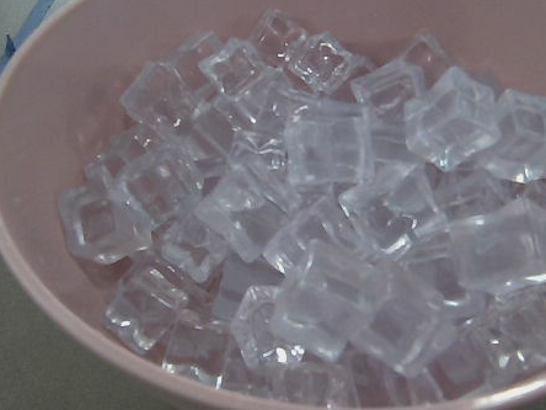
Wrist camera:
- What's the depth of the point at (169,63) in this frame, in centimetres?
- 22.4 centimetres
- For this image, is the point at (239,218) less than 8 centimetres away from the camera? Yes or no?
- no
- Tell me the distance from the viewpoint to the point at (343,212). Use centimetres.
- 18.2 centimetres
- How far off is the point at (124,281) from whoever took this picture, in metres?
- 0.182 metres
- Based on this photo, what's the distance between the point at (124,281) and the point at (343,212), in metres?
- 0.073 metres
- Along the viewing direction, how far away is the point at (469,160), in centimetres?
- 18.5 centimetres
